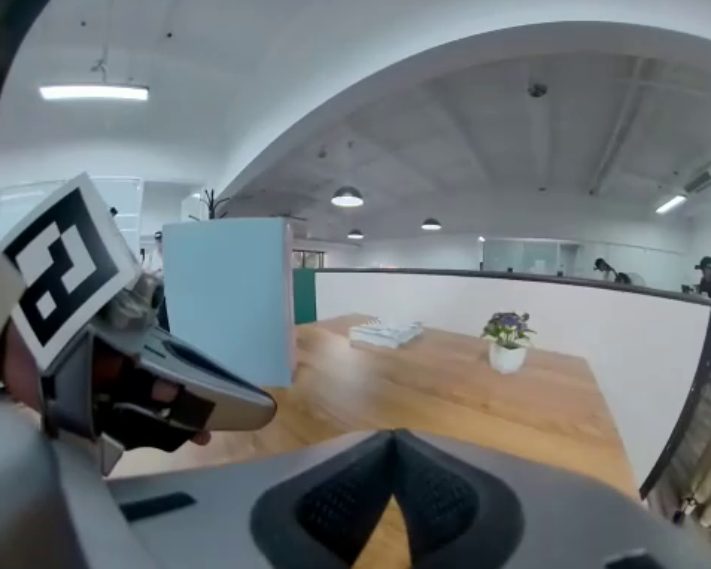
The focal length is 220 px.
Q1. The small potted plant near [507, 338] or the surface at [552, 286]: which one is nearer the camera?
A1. The small potted plant near [507, 338]

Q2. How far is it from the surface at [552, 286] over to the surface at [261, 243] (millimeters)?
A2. 806 mm

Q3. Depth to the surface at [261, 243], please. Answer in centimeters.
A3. 41.6 cm

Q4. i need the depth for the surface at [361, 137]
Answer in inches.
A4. 151.9 in

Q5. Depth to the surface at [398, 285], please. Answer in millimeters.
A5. 971 mm

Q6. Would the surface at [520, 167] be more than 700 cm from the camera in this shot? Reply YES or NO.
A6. NO

